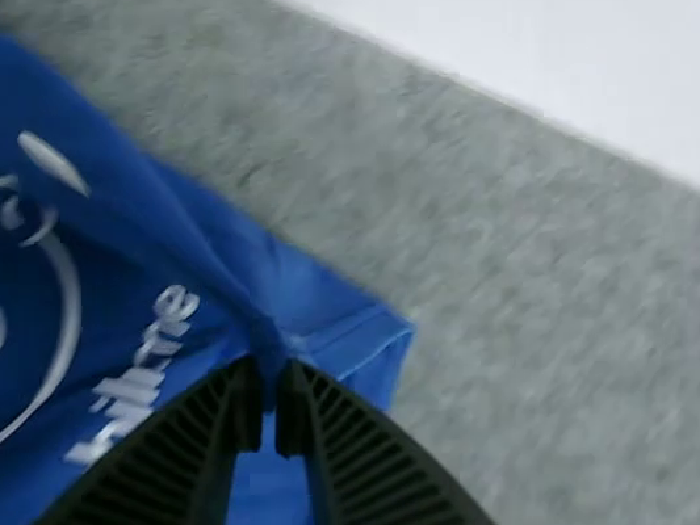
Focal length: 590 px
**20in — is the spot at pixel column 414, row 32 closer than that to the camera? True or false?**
True

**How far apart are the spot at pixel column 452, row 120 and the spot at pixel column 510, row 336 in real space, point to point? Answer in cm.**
10.2cm

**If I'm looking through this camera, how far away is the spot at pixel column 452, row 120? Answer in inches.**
10.8in

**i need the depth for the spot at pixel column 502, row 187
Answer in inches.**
10.6in

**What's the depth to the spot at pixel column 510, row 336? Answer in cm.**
24.6cm

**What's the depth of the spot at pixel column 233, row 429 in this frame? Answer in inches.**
4.5in

